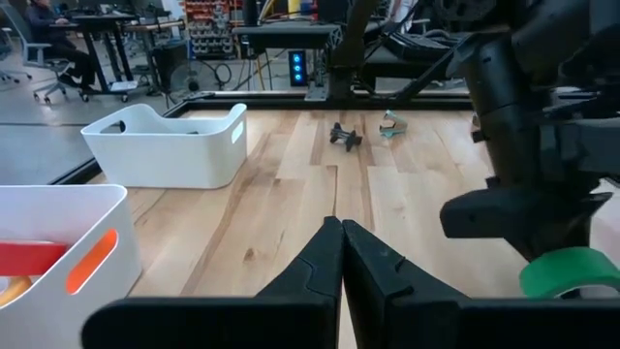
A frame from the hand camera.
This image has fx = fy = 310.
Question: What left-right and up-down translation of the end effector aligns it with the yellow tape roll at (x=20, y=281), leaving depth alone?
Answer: left 250mm and down 112mm

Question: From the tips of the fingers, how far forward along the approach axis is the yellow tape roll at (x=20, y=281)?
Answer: 113mm

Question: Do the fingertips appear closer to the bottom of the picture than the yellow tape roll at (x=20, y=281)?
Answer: no

